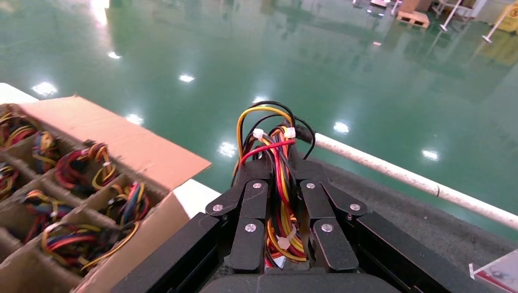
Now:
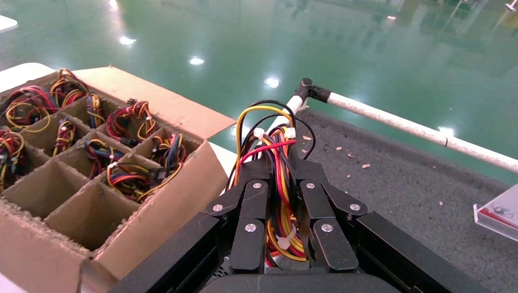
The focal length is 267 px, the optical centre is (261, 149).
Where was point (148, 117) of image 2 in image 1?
[106, 163]
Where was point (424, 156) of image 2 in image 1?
[414, 204]
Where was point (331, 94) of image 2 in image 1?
[316, 135]
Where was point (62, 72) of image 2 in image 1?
[9, 106]
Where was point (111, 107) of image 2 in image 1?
[66, 147]
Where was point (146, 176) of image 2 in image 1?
[96, 237]
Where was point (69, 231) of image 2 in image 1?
out of view
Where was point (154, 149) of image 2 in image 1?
[111, 201]
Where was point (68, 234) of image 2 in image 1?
out of view
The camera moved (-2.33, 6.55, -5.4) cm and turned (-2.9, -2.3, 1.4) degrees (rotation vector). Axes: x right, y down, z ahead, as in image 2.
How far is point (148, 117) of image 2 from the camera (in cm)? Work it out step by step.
Match in image 1: (106, 163)
Lens distortion: small
With the camera's turn undone = (106, 163) rotated by (2.9, 2.3, -1.4) degrees = (120, 153)
Parallax in y = 153 - 117 = 36 px
Pixels from centre = 153 - 149 = 4 px
Depth = (focal length * move down - pixels from centre * move ahead) / parallax = (267 * 6.55 - 4 * (-5.4)) / 36 = (1748.85 - (-21.6)) / 36 = 1770.45 / 36 = 49.2 cm
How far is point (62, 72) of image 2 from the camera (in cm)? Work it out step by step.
Match in image 1: (9, 106)
Lens distortion: small
With the camera's turn undone = (9, 106) rotated by (2.9, 2.3, -1.4) degrees = (25, 100)
Parallax in x = 25 - 62 = -37 px
Pixels from centre = 25 - 261 = -236 px
Depth = (focal length * move right - pixels from centre * move ahead) / parallax = (267 * (-2.33) - (-236) * (-5.4)) / (-37) = (-622.11 - 1274.4) / (-37) = -1896.51 / (-37) = 51.3 cm
